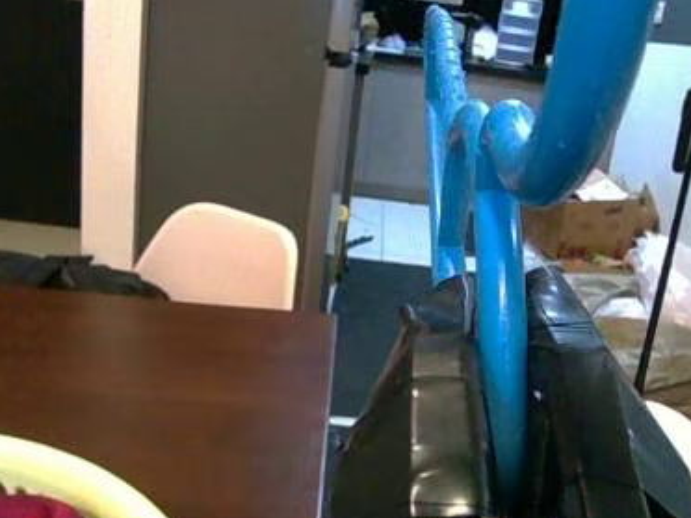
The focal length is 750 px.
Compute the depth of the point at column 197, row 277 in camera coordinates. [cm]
That's 94.4 centimeters.

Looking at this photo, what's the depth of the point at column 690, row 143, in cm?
Around 109.6 centimeters.

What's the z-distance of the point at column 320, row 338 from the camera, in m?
Approximately 0.747 meters.

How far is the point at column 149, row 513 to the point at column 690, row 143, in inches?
About 40.8 inches.

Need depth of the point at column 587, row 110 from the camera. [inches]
Its depth is about 2.5 inches.

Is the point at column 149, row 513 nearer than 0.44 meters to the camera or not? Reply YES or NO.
YES.

